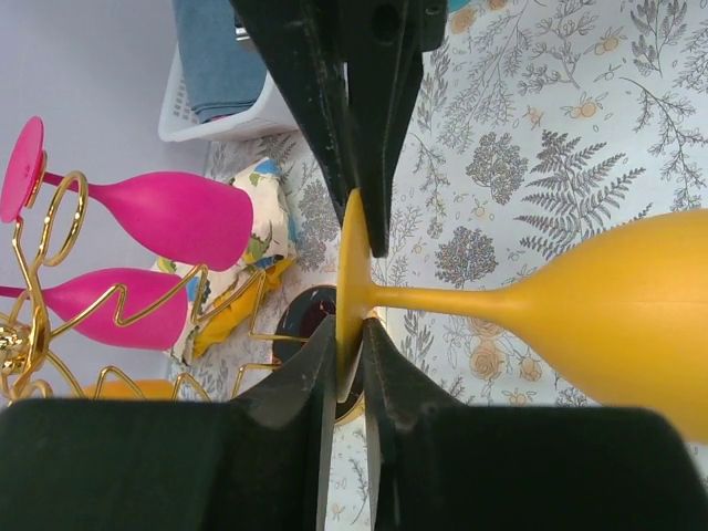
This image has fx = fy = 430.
Input: Checking: how far is the bowl at (631, 321) from my camera right now? Measure in inches. Just the number.
Output: 4.5
Input: How far away does the spot at pixel (368, 201) sit from the point where this was shot? Measure in inches. Just the number.
Output: 5.6
Input: I need the actual distance from the spot at pixel (80, 217) to the bowl at (631, 321), not the on-screen one. Measure in inches. Just the number.
Output: 9.0
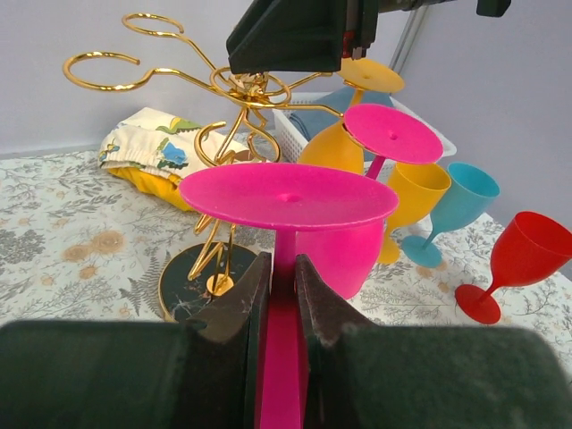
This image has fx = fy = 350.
Input: Checking: how far is the spot at pixel (507, 248) from my camera right now? Measure in inches. Just the number.
Output: 18.3
Input: How far away does the patterned cloth at (156, 152) sit from the point where this was shot? Measure in inches. Just the number.
Output: 22.5
Input: I need the actual distance from the spot at pixel (103, 198) to the spot at pixel (507, 248), not the on-screen one. Measure in inches. Just the number.
Output: 23.6
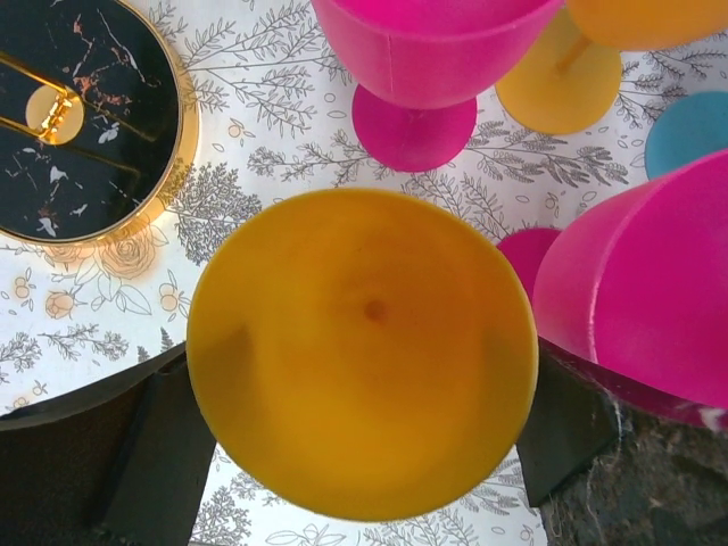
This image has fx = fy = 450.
Input: Checking: how far is the spot at pixel (311, 214) from my camera right now? Measure in inches. Just the number.
Output: 4.5
Input: How far away does the spot at pixel (419, 84) sit from the point where this was shot? Measure in inches. Just the number.
Output: 5.3
Input: I need the actual distance from the spot at pixel (284, 132) to the spot at pixel (419, 84), not the on-screen one. Measure in inches. Just the number.
Output: 6.1
